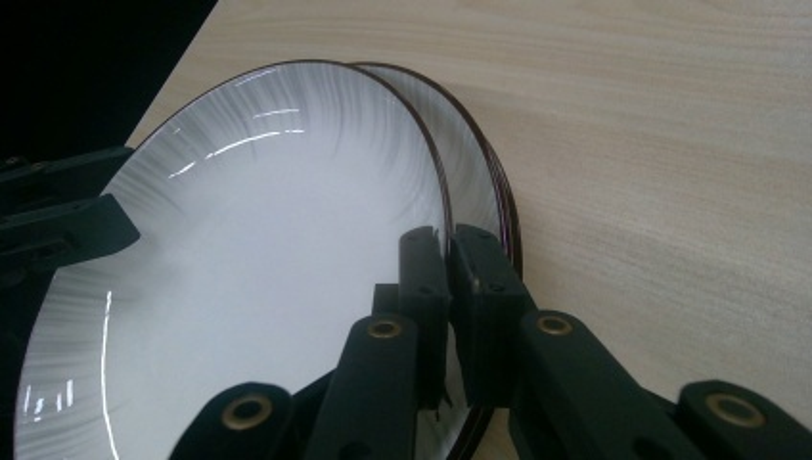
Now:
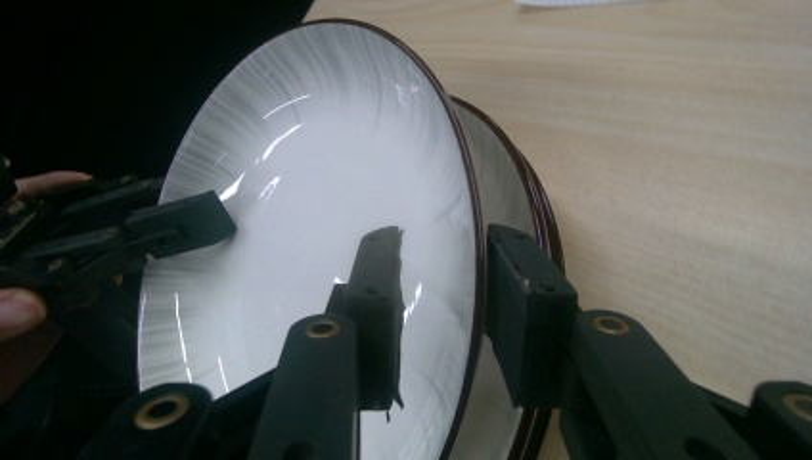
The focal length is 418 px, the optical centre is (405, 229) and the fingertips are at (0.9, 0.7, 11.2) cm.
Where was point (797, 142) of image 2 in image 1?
[697, 124]
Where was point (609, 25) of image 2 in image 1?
[544, 16]
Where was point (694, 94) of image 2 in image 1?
[617, 81]
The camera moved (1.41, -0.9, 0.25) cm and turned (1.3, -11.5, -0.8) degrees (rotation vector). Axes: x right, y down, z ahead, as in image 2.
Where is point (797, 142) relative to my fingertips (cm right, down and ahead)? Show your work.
Same point in image 1: (697, 124)
Lens distortion: small
Without the rotation = (697, 124) rotated by (-1.3, 11.5, 0.8) degrees = (844, 121)
Parallax in x = 844 - 797 = 47 px
Pixels from centre = 844 - 405 = 439 px
Depth = (focal length × move right - pixels from centre × move ahead) / parallax = (418 × 1.41 - 439 × 0.25) / 47 = (589.38 - 109.75) / 47 = 479.63 / 47 = 10.2 cm
Right of the camera = (x - centre x) × depth / focal length = (797 - 405) × 10.2 / 418 = 9.6 cm
Down from the camera = (y - centre y) × depth / focal length = (142 - 229) × 10.2 / 418 = -2.1 cm
From the fingertips = (right, down, depth) - fingertips = (9.6, -2.1, 10.2) - (0.9, 0.7, 11.2) = (8.7, -2.8, -1.0) cm
Between the fingers? no
